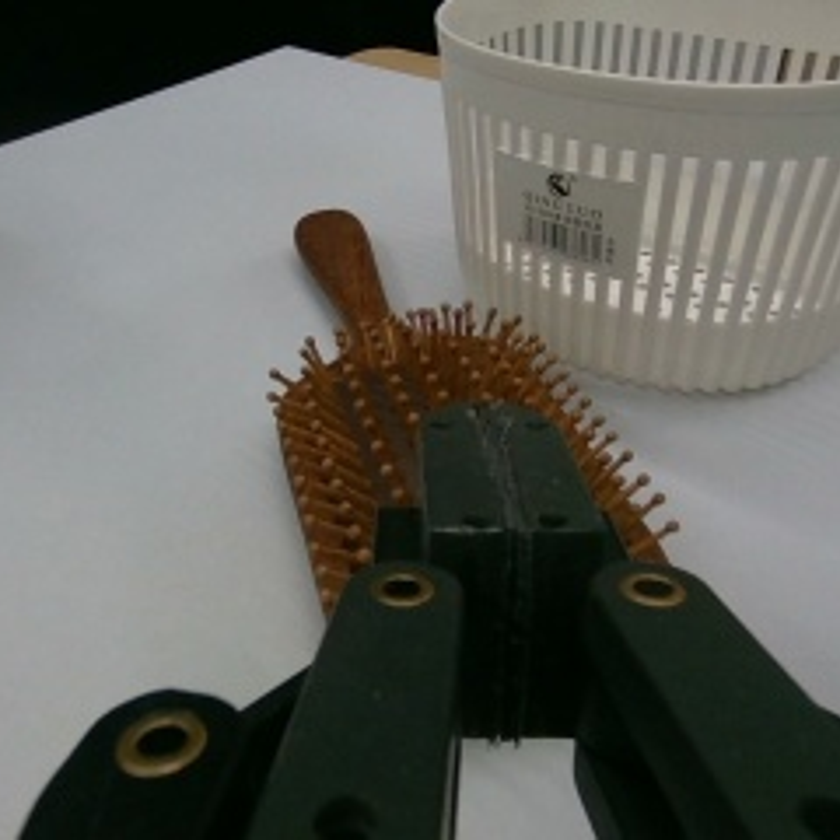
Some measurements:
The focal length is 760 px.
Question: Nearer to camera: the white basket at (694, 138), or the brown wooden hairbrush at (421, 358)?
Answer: the white basket

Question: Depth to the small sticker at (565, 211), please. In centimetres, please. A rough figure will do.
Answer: 22 centimetres

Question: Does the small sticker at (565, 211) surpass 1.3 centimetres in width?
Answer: yes

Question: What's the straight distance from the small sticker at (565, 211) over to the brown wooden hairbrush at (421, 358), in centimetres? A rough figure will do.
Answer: 6 centimetres

